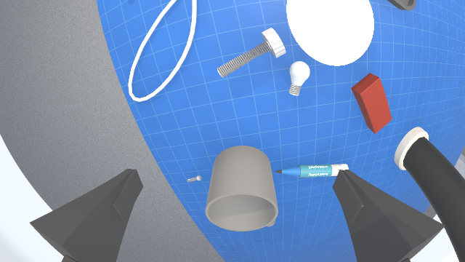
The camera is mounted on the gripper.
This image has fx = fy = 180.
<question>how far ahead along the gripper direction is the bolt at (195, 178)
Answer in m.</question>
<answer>0.14 m</answer>
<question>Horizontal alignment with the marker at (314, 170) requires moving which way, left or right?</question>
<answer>right</answer>
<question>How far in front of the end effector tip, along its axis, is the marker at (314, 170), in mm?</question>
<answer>124 mm</answer>
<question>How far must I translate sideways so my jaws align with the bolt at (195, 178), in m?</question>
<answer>left 0.06 m</answer>
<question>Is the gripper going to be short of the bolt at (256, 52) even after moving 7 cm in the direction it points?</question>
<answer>yes</answer>
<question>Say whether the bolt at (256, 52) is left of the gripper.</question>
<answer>no</answer>
